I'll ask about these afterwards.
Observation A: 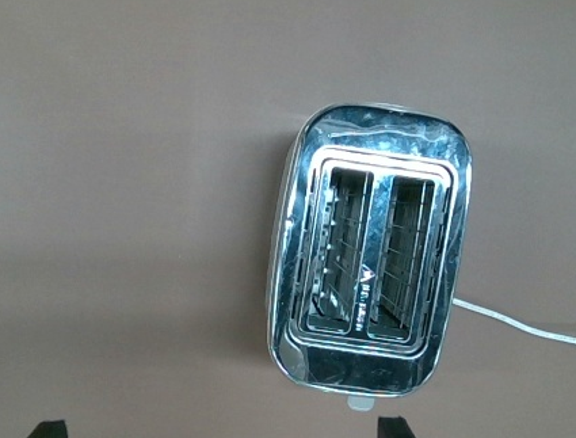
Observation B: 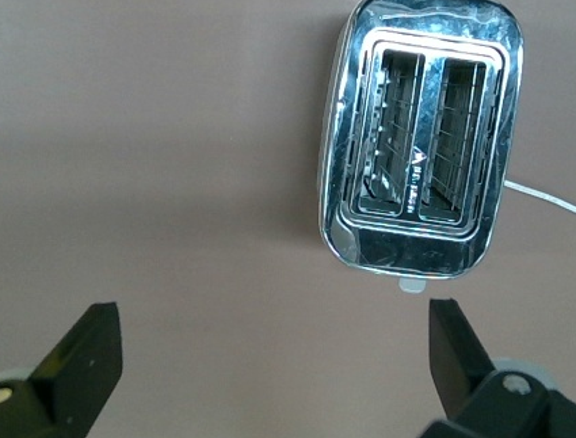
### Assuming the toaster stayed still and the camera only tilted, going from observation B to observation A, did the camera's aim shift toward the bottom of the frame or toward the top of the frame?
Toward the top of the frame.

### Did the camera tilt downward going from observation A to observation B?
Yes.

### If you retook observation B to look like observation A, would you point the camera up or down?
Up.

